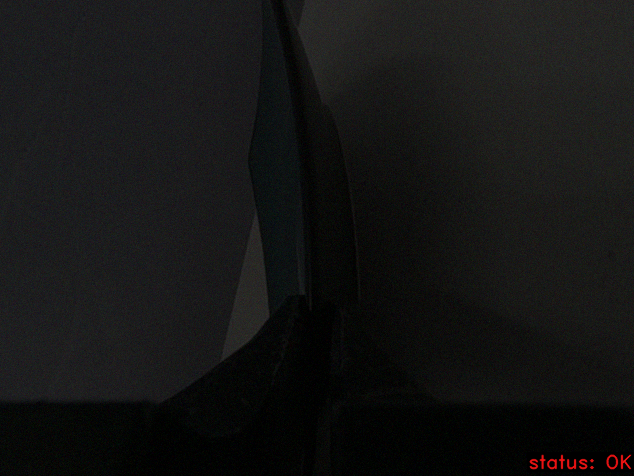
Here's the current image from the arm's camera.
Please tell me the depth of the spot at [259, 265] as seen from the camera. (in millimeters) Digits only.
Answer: 343
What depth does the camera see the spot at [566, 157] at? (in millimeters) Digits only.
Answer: 186
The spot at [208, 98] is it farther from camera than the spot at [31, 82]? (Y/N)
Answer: Y
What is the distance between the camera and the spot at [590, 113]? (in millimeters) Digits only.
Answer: 180
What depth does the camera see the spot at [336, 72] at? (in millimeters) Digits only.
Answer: 307
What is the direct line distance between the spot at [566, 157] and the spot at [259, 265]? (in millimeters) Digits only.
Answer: 203
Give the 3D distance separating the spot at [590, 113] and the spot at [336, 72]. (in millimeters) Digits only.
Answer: 157
